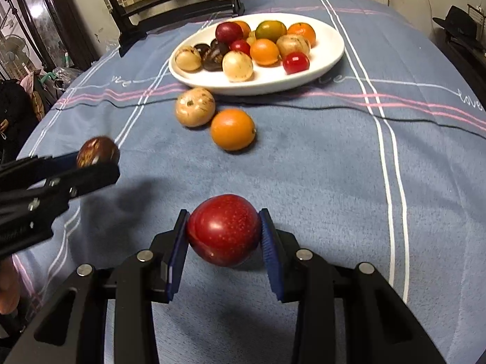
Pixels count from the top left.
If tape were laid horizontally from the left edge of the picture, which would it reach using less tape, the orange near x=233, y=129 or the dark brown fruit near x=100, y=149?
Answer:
The dark brown fruit.
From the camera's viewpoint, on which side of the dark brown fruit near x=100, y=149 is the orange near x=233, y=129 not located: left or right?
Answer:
Left.
